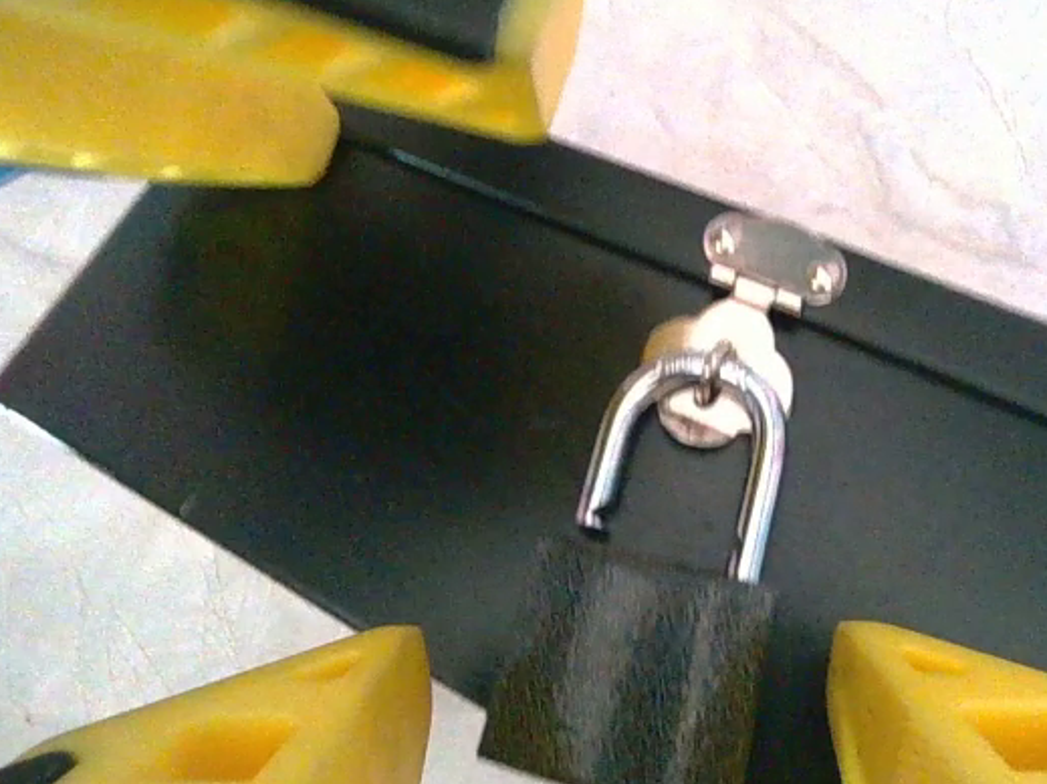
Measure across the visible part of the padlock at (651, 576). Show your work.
Real size ≈ 3.0 cm
Endpoints: (539, 552), (773, 603)
Size in the image = √((773 − 539)² + (603 − 552)²) = 239 px
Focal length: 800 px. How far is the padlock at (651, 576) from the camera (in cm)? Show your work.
Depth = focal length × real size / size in the image = 800 × 3.0 / 239 = 10.0 cm
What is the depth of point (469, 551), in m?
0.116
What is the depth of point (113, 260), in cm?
14.3
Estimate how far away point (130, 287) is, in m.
0.140
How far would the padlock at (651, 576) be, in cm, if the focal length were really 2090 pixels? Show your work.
Depth = focal length × real size / size in the image = 2090 × 3.0 / 239 = 26.2 cm
